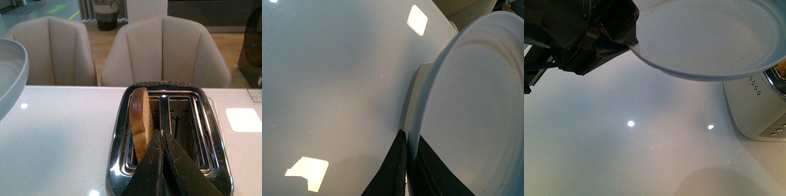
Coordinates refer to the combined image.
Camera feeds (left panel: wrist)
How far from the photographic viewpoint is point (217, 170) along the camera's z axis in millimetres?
242

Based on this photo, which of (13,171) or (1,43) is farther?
(13,171)

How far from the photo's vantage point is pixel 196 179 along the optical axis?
0.067 metres

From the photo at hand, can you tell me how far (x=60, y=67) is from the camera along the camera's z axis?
0.967 m

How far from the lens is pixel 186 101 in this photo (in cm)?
36.5

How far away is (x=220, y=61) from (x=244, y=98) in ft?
0.605

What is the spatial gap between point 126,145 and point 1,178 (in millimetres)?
361

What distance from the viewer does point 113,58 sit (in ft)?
2.658

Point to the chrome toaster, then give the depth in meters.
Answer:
(120, 145), 0.282 meters

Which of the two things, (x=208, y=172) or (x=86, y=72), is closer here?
(x=208, y=172)

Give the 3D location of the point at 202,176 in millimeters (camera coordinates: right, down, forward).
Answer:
(24, 26, 69)

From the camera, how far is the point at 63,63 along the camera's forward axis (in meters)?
0.952

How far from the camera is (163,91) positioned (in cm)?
37.4

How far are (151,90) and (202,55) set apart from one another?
0.519m

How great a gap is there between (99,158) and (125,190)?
461 millimetres

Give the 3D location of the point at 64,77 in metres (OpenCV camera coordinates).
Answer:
(-0.304, -0.097, 0.973)

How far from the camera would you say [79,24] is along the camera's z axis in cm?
90.0

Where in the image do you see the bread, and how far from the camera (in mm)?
(140, 120), 272 mm

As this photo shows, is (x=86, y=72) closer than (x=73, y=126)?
No
